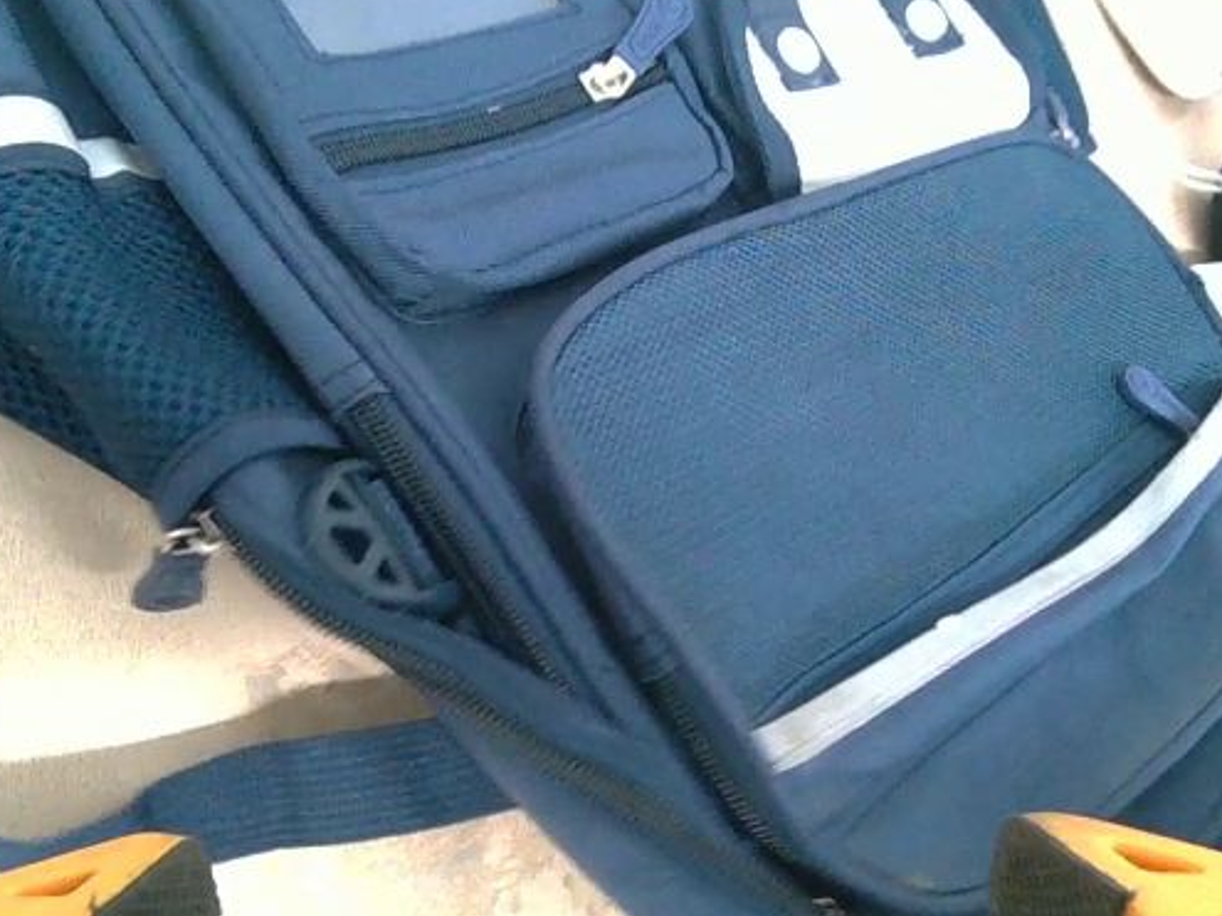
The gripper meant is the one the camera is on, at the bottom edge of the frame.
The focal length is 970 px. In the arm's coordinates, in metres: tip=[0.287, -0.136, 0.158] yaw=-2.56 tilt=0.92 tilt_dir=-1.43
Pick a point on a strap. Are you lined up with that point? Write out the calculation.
Strap: pixel (275, 793)
Spot straight below the gripper: (280, 868)
Gap right in the picture ≈ -0.005 m
Gap up in the picture ≈ 0.016 m
Picture right, in the arm's axes = (cos(yaw), sin(yaw)) = (cos(-2.56), sin(-2.56)) = (-0.836, -0.549)
Picture up, in the arm's axes = (-sin(yaw), cos(yaw)) = (0.549, -0.836)
Move = gap right * picture right + gap up * picture up = -0.005 * (-0.836, -0.549) + 0.016 * (0.549, -0.836) = (0.013, -0.011) m
Goal = tip + move = (0.287, -0.136) + (0.013, -0.011) = (0.300, -0.147) m
Length of the move = sqrt(0.013^2 + (-0.011)^2) = 0.017 m
Lined up (within 0.02 m)? 0.017 < 0.02, so yes
